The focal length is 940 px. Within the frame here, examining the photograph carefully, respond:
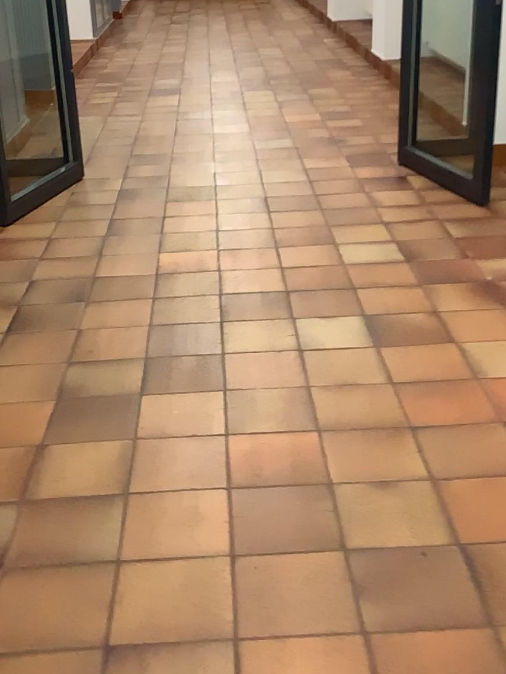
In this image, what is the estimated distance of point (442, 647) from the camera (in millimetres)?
1823

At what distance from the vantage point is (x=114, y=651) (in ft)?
6.00

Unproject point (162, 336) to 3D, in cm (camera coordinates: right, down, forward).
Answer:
(-30, 0, 311)

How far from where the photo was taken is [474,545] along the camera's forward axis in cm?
209

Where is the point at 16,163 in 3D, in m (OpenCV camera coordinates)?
(-1.13, -0.83, 4.46)

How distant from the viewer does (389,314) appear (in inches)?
127

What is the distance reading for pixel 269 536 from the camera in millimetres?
2152

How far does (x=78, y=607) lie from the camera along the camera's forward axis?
1.95m

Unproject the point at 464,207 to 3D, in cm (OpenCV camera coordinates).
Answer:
(95, -58, 423)

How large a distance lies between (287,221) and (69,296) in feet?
3.66

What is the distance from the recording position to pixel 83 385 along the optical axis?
2.81 m

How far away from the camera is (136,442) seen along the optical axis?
99.0 inches

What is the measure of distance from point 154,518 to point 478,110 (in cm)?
288

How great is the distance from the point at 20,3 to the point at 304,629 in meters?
3.53

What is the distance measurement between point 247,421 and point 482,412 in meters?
0.65

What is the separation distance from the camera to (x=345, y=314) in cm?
323
